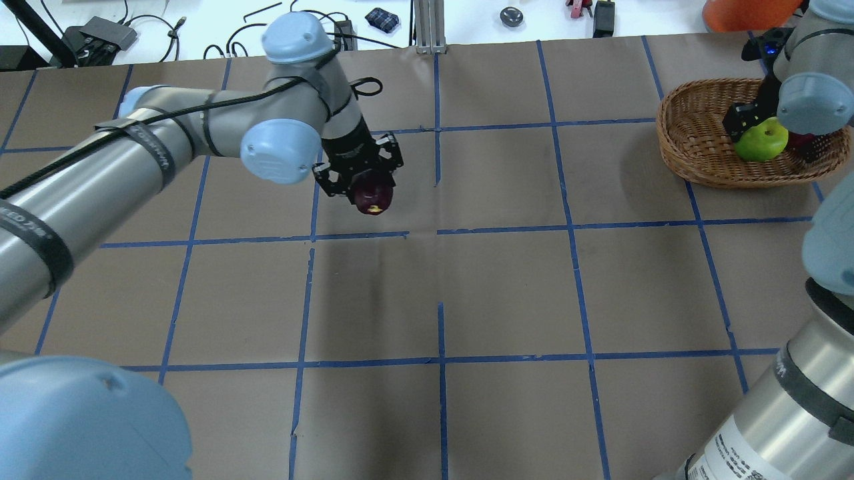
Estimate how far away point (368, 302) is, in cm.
83.5
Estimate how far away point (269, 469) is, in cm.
73.1
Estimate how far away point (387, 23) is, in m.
1.208
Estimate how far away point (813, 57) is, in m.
0.580
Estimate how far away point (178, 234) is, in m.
0.911
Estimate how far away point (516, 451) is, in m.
0.720
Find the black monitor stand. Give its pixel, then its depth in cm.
(33, 22), 112.3 cm
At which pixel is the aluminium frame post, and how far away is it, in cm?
(428, 15), 97.2 cm
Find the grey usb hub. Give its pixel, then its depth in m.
(121, 37), 1.229 m
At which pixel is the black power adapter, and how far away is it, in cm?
(603, 23), 115.2 cm
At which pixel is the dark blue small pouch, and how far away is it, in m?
(383, 20), 1.209 m
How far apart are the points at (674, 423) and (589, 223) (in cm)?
35.9
